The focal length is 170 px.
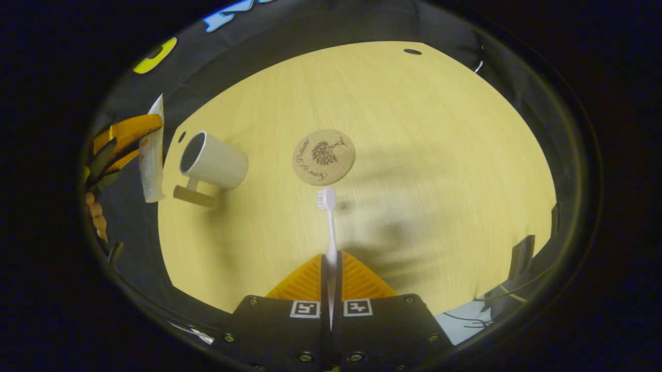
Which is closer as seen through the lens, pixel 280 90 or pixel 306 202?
pixel 306 202

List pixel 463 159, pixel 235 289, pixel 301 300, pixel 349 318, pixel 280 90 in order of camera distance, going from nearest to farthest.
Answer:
pixel 349 318 < pixel 301 300 < pixel 463 159 < pixel 235 289 < pixel 280 90

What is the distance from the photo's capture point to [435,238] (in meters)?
0.179

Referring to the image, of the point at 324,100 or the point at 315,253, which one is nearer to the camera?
the point at 315,253

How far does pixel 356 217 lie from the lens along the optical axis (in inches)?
8.59

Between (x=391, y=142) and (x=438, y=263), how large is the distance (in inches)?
7.90

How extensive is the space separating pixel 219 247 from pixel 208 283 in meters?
0.130

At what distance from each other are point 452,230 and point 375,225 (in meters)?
0.106

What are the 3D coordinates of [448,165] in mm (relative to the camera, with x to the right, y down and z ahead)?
(170, -59, 188)

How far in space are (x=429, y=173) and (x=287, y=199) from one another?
0.211 meters

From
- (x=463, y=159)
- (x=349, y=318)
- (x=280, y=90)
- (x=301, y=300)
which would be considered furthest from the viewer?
(x=280, y=90)

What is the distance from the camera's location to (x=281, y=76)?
37.2 centimetres

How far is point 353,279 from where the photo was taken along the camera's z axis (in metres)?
0.104

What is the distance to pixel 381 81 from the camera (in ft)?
0.826

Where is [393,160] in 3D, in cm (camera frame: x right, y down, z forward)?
(9.3, -6.5, 21.7)

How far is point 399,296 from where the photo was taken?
0.073 metres

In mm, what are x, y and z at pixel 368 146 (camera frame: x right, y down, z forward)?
(62, -93, 234)

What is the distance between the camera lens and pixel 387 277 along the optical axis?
0.189 metres

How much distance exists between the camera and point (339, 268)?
12.2 cm

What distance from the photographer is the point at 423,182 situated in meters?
0.198

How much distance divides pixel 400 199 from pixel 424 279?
126 millimetres

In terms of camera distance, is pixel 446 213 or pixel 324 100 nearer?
pixel 446 213

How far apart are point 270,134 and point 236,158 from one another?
9.1cm
